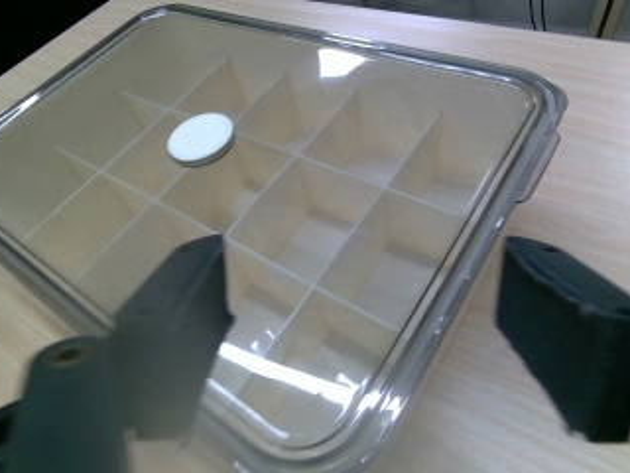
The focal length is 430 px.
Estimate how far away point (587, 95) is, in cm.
29.0
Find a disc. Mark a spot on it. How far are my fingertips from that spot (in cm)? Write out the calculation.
Where the fingertips would meet: at (358, 261), depth ≈ 11.2 cm
Disc: at (201, 135), depth ≈ 21.6 cm
Ahead = object depth - fingertip depth = 21.6 - 11.2 = 10.4 cm
Right of the fingertips ≈ -7.1 cm
Down from the fingertips ≈ -5.8 cm
Straight-line distance = sqrt(ahead^2 + right^2 + down^2) = sqrt(10.4^2 + (-7.1)^2 + (-5.8)^2) = 13.9 cm
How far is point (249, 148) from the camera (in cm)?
26.3
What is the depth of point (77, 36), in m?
0.512
